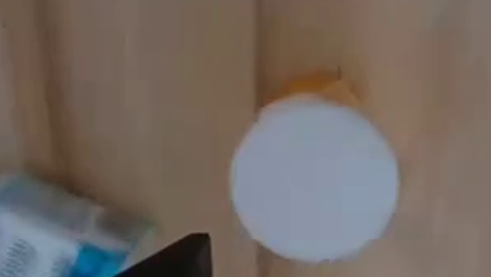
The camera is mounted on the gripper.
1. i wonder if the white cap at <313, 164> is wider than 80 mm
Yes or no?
no
